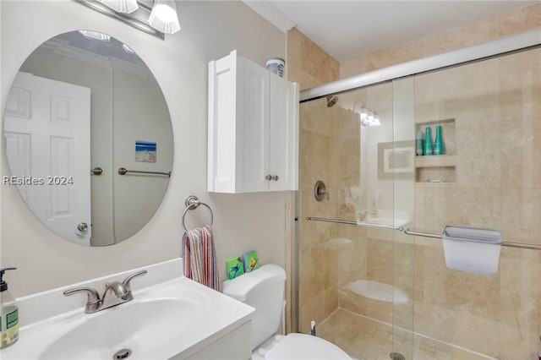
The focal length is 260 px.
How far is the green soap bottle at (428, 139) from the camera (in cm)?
199.4
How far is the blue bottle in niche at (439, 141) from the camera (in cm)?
196.4
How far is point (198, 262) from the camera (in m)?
1.237
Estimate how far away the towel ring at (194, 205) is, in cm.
126.2
